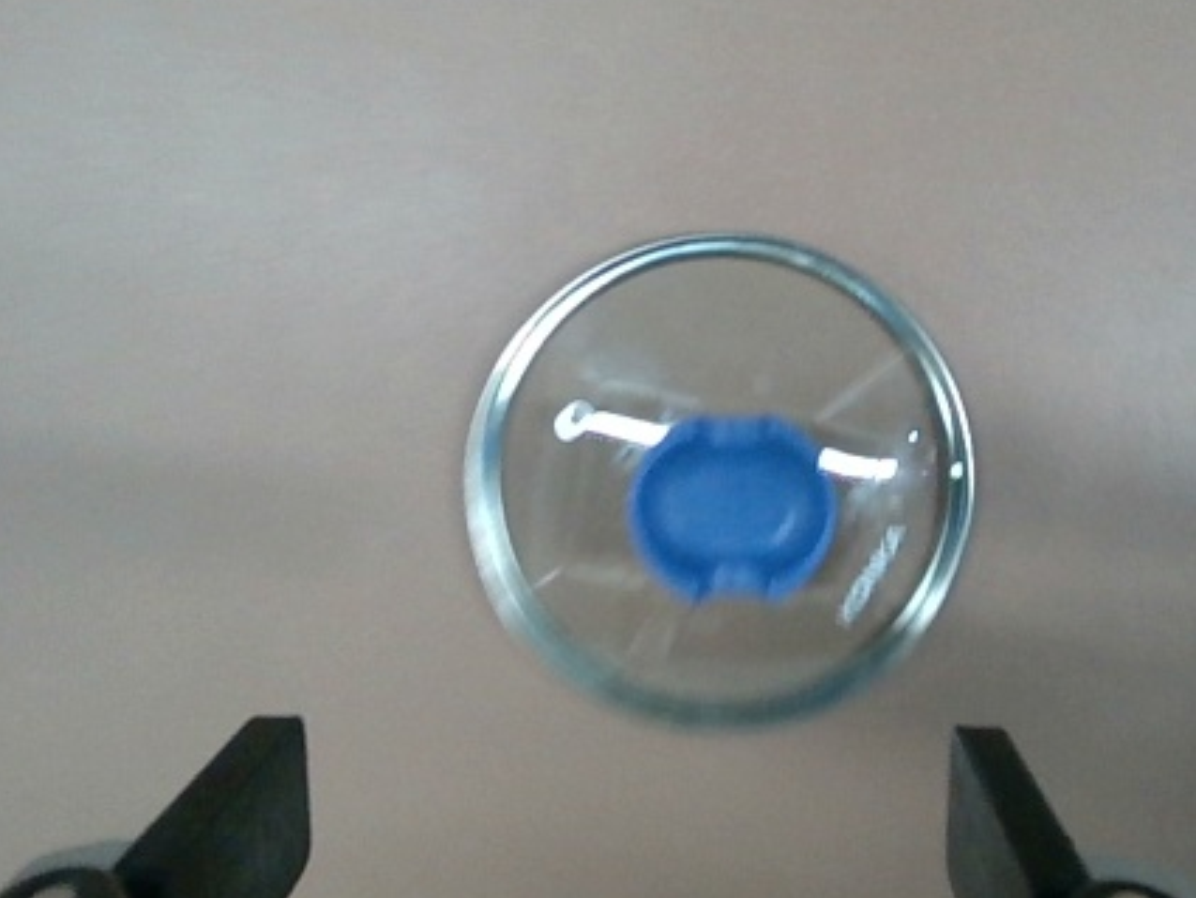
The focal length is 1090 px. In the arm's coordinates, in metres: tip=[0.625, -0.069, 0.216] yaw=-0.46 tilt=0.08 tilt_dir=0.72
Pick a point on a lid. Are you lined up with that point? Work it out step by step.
Lid: at (719, 463)
Spot straight below the gripper: (649, 575)
Error right in the picture ≈ 0.022 m
Error up in the picture ≈ 0.033 m
Picture right, in the arm's axes = (cos(yaw), sin(yaw)) = (cos(-0.46), sin(-0.46)) = (0.896, -0.444)
Picture up, in the arm's axes = (-sin(yaw), cos(yaw)) = (0.444, 0.896)
Move = error right × picture right + error up × picture up = 0.022 × (0.896, -0.444) + 0.033 × (0.444, 0.896) = (0.034, 0.020) m
Goal = tip + move = (0.625, -0.069) + (0.034, 0.020) = (0.659, -0.049) m
Distance to move = √(0.034² + 0.020²) = 0.039 m
Lined up (within 0.02 m)? 0.039 ≥ 0.02, so no
